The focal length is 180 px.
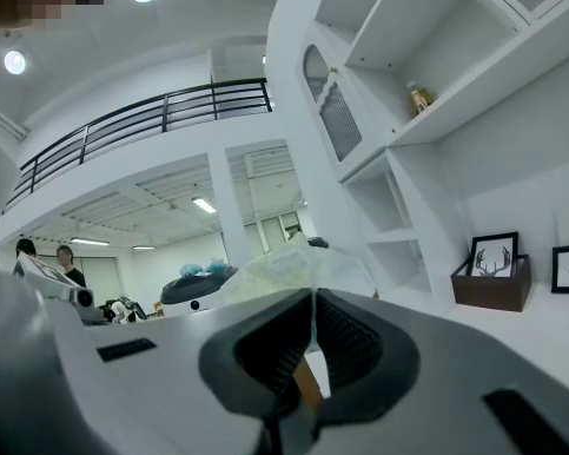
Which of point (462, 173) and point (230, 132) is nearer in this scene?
point (462, 173)

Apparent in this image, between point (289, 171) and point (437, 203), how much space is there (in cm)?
351.2

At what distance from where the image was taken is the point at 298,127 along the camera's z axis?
1.633m

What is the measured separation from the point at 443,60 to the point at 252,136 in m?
2.142

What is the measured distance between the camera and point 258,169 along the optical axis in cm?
320.3

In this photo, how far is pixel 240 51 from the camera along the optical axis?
258.6cm

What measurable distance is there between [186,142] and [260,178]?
5.837ft

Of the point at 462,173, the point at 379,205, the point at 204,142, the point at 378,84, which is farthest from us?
the point at 204,142

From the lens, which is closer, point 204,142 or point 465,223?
point 465,223

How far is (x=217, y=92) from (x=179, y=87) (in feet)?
3.035

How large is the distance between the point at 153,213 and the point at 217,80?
311.8cm

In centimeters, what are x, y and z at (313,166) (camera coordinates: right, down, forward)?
(26.0, -55.4, 154.3)

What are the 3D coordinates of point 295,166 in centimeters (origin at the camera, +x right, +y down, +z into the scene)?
(11.8, -74.8, 211.5)

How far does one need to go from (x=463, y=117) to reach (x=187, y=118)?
307.4 cm

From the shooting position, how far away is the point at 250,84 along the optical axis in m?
2.407

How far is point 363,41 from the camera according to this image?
0.313 metres

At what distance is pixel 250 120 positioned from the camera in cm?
209.5

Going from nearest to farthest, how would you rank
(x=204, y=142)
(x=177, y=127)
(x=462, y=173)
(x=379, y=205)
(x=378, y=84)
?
(x=462, y=173) → (x=378, y=84) → (x=379, y=205) → (x=204, y=142) → (x=177, y=127)

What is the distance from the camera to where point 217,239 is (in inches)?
202.06

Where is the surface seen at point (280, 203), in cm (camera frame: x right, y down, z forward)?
(-10.7, -67.1, 496.5)

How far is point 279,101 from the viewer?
6.518ft

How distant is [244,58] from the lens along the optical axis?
2.747m

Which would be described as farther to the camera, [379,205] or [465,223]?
[379,205]
